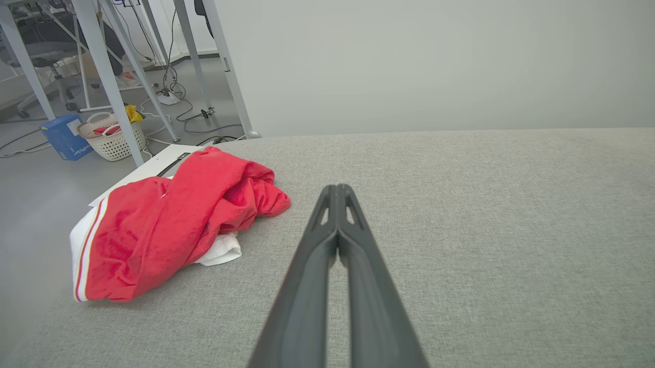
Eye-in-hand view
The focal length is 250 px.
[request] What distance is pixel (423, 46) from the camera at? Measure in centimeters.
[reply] The z-distance from the camera to pixel (423, 46) is 54.8 centimeters.
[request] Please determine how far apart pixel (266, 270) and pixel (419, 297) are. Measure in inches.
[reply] In the real scene, pixel (266, 270) and pixel (419, 297) are separated by 5.7 inches, point to point.
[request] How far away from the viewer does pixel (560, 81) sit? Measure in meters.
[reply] Seen from the camera, pixel (560, 81) lies at a depth of 0.548 meters.
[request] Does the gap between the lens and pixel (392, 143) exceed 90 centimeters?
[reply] no
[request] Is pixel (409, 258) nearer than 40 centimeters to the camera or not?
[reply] yes
